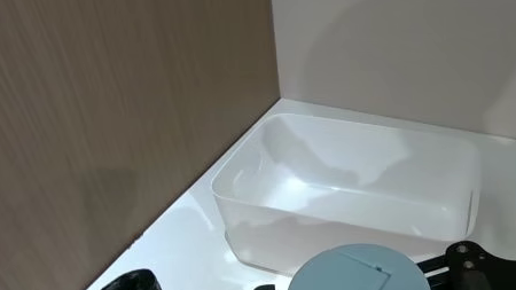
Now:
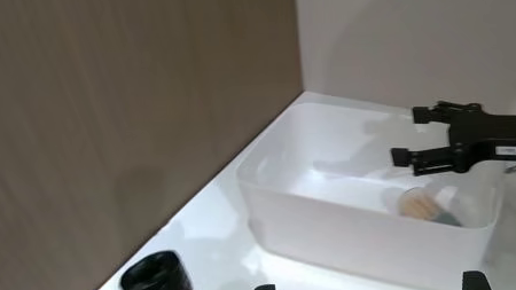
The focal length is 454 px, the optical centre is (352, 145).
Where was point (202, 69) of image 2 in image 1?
[177, 78]
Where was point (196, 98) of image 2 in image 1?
[171, 107]
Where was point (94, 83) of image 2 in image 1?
[65, 94]
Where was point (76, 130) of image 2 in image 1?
[45, 143]
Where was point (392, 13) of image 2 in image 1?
[370, 22]
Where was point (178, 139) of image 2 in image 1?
[152, 150]
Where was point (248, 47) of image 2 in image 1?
[224, 56]
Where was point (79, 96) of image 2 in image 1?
[49, 108]
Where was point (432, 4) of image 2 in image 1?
[409, 14]
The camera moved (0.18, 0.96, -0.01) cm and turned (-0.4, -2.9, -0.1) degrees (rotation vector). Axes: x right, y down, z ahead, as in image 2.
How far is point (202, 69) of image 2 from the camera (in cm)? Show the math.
Match in image 1: (177, 78)
Lens distortion: small
Without the rotation = (177, 78) rotated by (0.4, 2.9, 0.1) degrees = (203, 76)
Parallax in y = 76 - 69 = 7 px, too small to triangulate
Depth by eye: about 63.1 cm
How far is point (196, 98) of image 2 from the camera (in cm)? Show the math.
Match in image 1: (171, 107)
Lens distortion: small
Without the rotation = (171, 107) rotated by (0.4, 2.9, 0.1) degrees = (197, 104)
Parallax in y = 104 - 98 = 6 px, too small to triangulate
Depth by eye: about 63.1 cm
